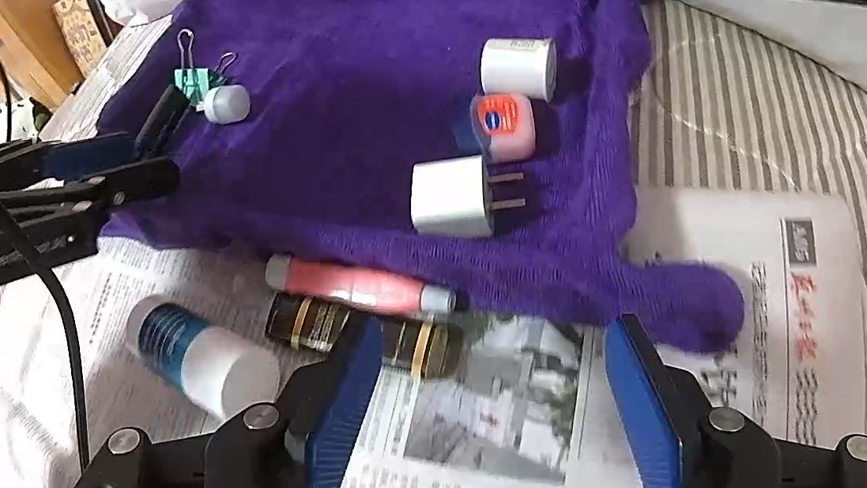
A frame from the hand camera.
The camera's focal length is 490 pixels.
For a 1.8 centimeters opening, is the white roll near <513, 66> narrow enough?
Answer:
No.
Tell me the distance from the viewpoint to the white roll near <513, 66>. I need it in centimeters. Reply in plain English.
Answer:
That's 21.8 centimeters.
